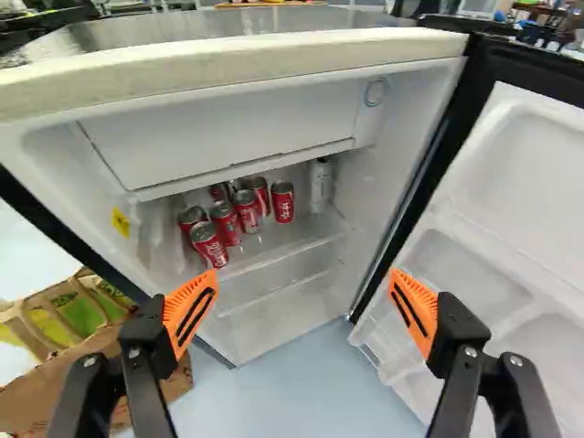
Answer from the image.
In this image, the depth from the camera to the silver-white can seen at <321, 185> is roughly 53 cm.
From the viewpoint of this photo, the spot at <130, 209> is 29 cm away.
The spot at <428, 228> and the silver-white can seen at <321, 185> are 28 cm apart.
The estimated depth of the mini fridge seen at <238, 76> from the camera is 17 cm.
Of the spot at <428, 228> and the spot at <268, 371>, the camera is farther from the spot at <268, 371>.
